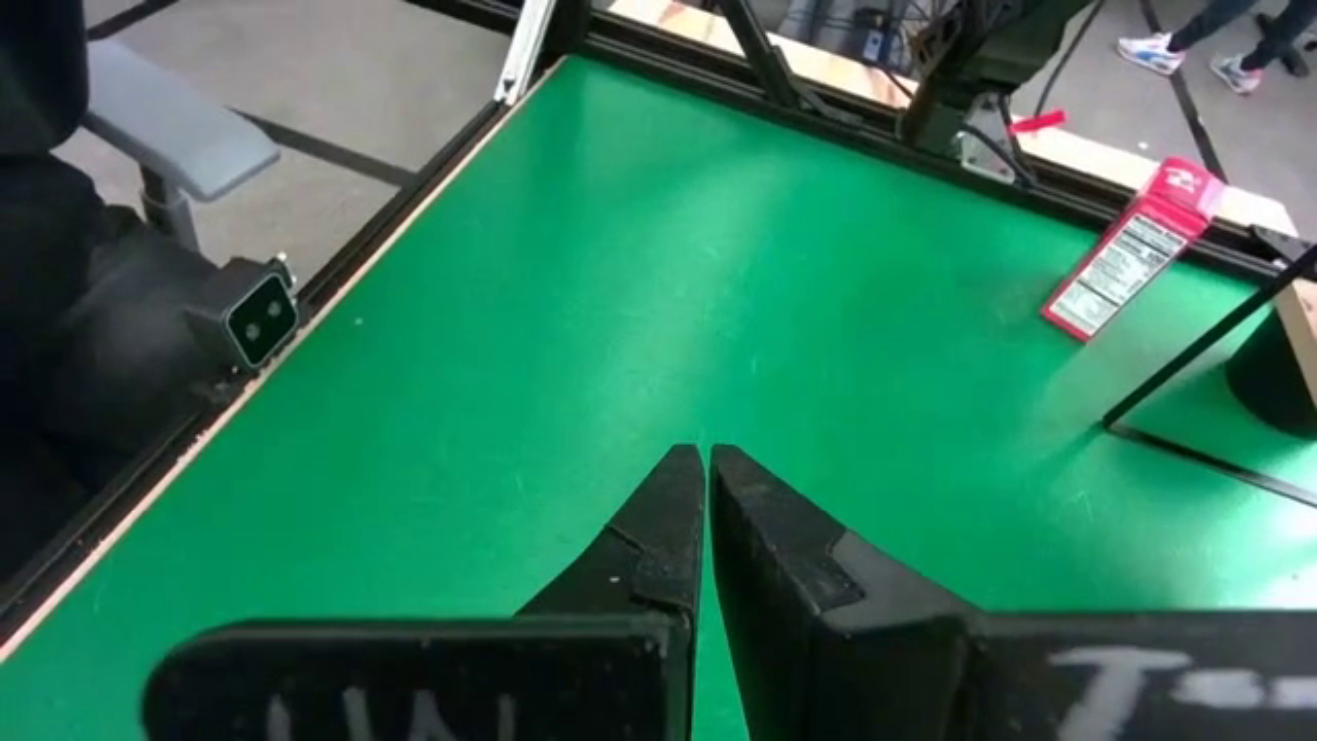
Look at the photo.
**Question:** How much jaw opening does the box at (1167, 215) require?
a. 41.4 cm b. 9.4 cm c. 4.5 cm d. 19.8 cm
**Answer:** c

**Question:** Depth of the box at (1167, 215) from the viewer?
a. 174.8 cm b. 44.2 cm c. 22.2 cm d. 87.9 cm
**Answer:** b

